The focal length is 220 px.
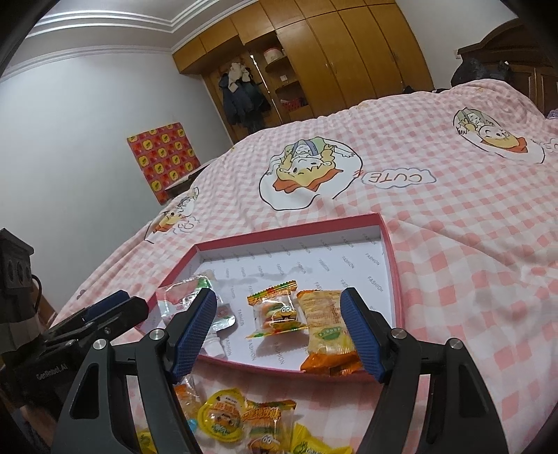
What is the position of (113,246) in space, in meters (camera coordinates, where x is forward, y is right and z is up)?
(1.367, -1.356, -0.101)

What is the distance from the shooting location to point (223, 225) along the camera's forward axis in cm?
46.8

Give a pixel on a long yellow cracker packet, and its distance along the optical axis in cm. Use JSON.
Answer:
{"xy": [328, 328], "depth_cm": 12.4}

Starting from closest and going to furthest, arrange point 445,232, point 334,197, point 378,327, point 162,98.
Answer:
1. point 378,327
2. point 445,232
3. point 334,197
4. point 162,98

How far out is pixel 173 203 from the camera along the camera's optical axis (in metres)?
0.868

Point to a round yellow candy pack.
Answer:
(223, 416)

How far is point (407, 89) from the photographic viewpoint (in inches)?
67.44

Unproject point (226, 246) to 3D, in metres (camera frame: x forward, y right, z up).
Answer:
(0.318, -0.080, -0.018)

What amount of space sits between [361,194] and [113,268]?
680mm

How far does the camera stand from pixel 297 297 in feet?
0.630

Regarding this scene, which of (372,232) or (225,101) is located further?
(225,101)

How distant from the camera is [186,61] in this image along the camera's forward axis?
6.855 ft

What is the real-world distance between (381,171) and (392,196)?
0.355 ft

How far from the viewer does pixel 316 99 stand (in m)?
2.146

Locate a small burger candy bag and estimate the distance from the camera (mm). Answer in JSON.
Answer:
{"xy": [279, 311], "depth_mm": 174}

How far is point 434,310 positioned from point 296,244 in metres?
0.184

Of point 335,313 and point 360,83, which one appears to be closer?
point 335,313

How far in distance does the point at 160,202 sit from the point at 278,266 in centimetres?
205.4

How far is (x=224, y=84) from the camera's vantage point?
8.310ft

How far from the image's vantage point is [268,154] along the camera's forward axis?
64.5 centimetres
